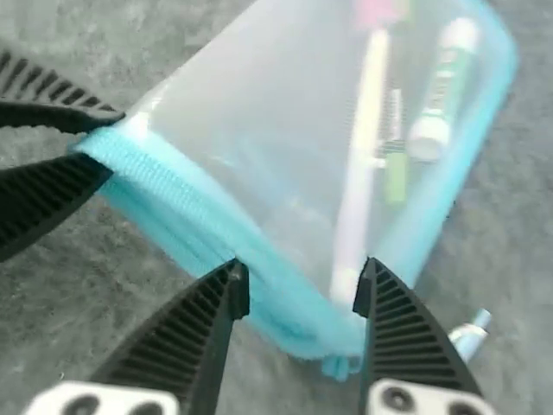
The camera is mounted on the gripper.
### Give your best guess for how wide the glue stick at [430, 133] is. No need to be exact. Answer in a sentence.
For the glue stick at [430, 133], the width is 2 cm.

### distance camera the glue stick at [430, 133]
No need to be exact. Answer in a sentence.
From where the picture was taken, the glue stick at [430, 133] is about 22 cm away.

